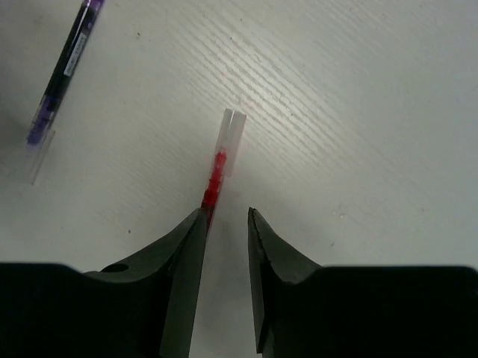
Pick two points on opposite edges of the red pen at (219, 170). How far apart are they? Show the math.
True size ≈ 1.4 cm
Endpoints: (211, 168), (230, 173)
Apparent size = √((230 − 211)² + (173 − 168)²) = 20 px
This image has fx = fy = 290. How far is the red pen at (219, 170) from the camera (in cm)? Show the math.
Depth = focal length × true size ÷ apparent size = 290 × 1.4 ÷ 20 = 20.3 cm
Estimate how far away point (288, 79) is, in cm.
19.9
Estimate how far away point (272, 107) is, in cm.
20.1
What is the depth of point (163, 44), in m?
0.20
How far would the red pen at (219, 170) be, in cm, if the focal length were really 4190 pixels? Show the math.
Depth = focal length × true size ÷ apparent size = 4190 × 1.4 ÷ 20 = 293.3 cm
